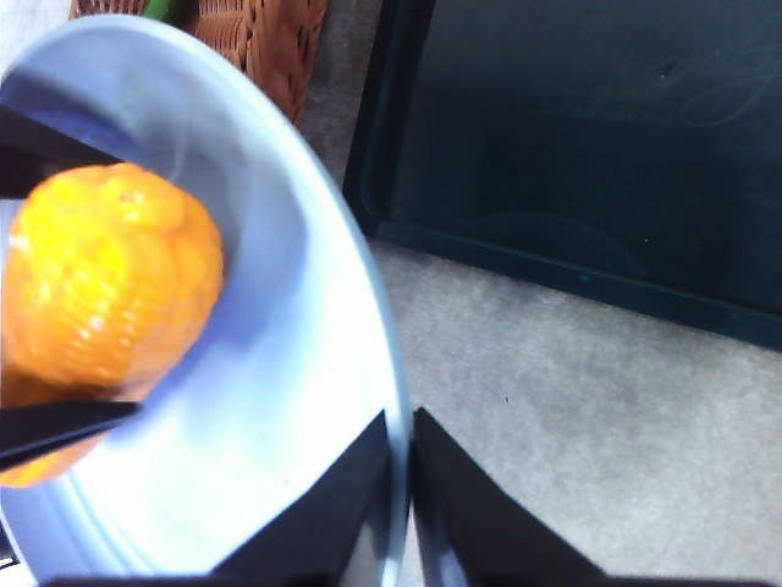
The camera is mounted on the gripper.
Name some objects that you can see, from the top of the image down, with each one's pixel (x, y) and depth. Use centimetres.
brown wicker basket: [274, 43]; 24.5 cm
black tray: [624, 153]; 20.0 cm

